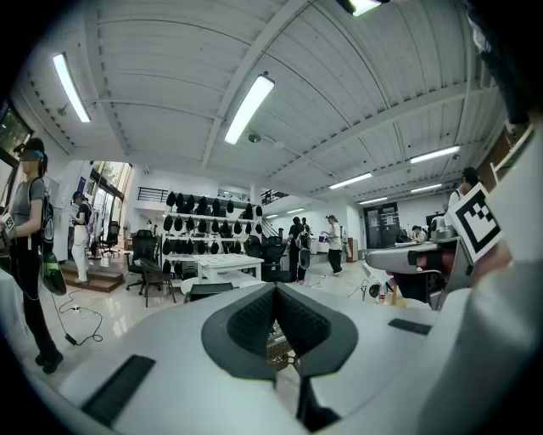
### I'd like the distance from the camera to point (178, 194). Report lengths in centimetres.
200 centimetres

### Tell me if point (337, 257) is beyond 620 centimetres from the camera. (Y/N)
N

### How far off is point (180, 284) from whoever took this picture (centimetres)?
184 centimetres

### the depth at point (265, 256) (centimetres)?
224 centimetres

### Could you estimate how far point (305, 134) is from the camera (centimetres)?
205 centimetres

### Point (338, 133) — depth (centimetres)?
193 centimetres

### How far is point (386, 285) from where the picture was taken (centimetres)?
124 centimetres

